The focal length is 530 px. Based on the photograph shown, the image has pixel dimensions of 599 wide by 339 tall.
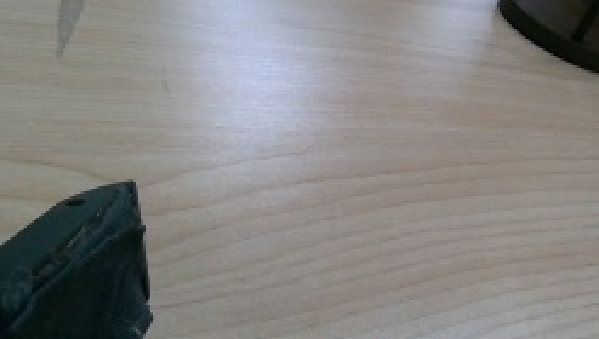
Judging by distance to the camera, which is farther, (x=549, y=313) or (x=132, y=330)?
(x=549, y=313)

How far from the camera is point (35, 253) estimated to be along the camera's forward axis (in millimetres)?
66

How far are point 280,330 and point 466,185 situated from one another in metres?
0.10

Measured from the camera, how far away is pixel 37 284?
0.205 ft

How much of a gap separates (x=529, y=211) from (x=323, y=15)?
0.14m

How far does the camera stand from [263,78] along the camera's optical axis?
216 millimetres

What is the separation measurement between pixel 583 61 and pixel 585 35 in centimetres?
2.2

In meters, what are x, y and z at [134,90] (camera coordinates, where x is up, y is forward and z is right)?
(0.027, 0.192, -0.057)

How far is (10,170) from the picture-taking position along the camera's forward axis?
153 millimetres

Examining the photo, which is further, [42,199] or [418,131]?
[418,131]

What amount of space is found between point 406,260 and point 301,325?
0.04 metres

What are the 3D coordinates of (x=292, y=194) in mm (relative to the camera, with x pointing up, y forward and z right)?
(-8, 170, -2)

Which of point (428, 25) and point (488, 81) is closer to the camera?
point (488, 81)

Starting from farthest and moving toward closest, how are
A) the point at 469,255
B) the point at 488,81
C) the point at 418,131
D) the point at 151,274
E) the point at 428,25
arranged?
the point at 428,25 → the point at 488,81 → the point at 418,131 → the point at 469,255 → the point at 151,274

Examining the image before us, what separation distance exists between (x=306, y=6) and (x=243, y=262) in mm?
170

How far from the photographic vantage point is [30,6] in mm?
215

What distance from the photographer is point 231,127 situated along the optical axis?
0.19m

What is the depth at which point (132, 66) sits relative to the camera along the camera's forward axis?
20.1 centimetres

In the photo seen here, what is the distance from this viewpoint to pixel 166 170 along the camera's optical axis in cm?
16.6

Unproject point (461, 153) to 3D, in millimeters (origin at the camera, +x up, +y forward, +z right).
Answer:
(6, 209, 66)

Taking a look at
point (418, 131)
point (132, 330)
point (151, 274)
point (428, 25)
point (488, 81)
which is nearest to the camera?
point (132, 330)

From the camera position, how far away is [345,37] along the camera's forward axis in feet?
0.85

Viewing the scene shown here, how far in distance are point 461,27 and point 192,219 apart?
21.8cm
